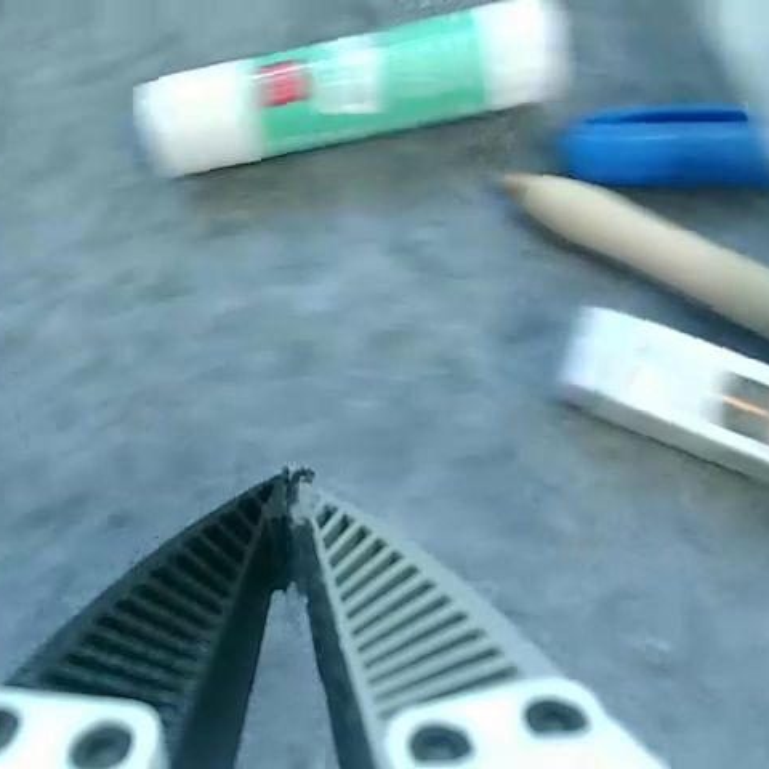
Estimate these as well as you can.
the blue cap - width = 0.6 in
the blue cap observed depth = 5.8 in
